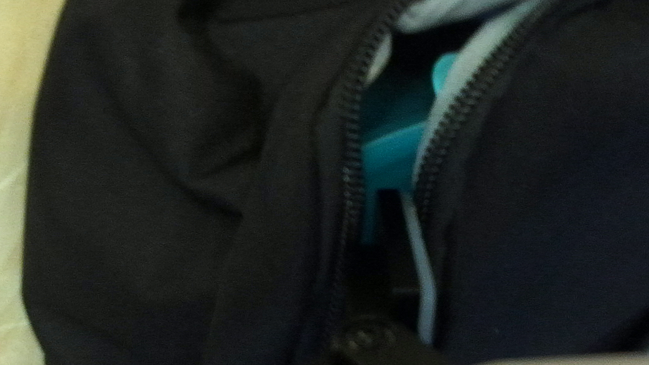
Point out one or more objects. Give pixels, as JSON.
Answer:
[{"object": "backpack", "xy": [589, 158]}]

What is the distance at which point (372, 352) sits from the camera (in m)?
0.099

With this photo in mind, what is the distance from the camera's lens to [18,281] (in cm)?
24.1

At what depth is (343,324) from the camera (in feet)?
0.350

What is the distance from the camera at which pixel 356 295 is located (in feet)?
0.392

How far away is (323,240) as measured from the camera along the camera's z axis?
0.139 m

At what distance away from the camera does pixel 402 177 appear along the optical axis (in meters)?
0.154
